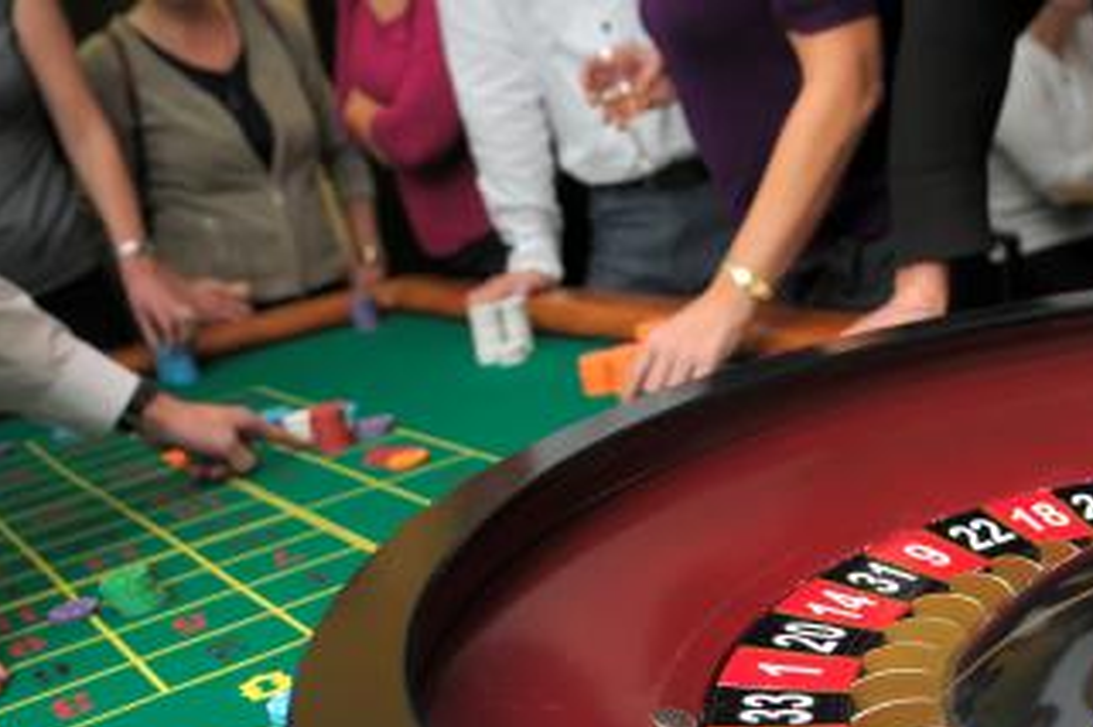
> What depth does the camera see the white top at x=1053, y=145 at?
366 cm.
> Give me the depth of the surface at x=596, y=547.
175 cm.
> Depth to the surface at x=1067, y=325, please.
192 cm.
